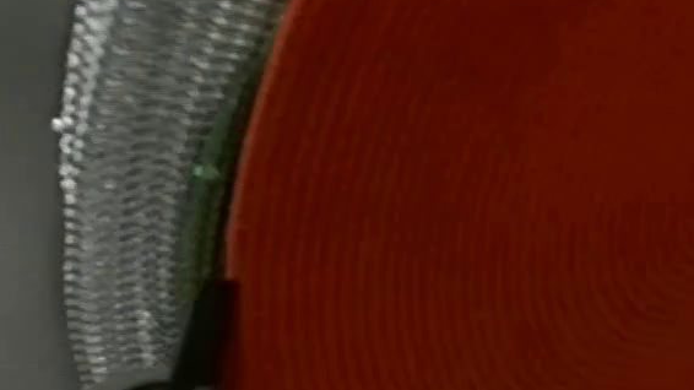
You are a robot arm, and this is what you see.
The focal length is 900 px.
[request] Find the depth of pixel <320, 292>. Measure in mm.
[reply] 216mm from the camera.
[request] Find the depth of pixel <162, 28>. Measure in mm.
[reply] 169mm from the camera.
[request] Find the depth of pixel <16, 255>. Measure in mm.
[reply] 189mm from the camera.
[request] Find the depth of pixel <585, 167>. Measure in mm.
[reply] 246mm from the camera.
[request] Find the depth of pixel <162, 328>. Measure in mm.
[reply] 202mm from the camera.
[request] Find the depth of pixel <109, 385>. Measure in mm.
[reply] 204mm from the camera.
